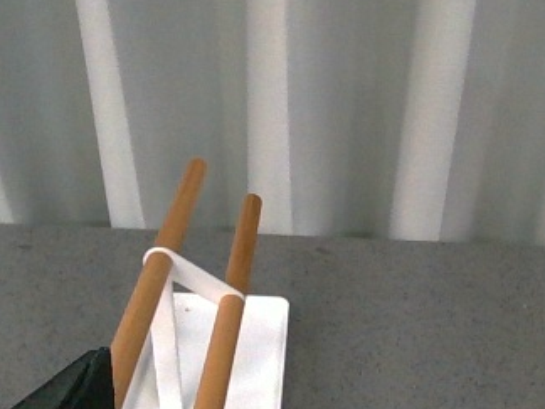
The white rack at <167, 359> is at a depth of 0.438 m.
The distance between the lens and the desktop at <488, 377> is 0.498 m.
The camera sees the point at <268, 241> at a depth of 0.675 m.
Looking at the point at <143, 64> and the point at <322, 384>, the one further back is the point at <143, 64>.
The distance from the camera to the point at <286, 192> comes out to 0.655 m.
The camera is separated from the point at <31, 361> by 0.520 m.
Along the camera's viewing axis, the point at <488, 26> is 0.564 m out.
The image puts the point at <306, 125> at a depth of 0.621 m.
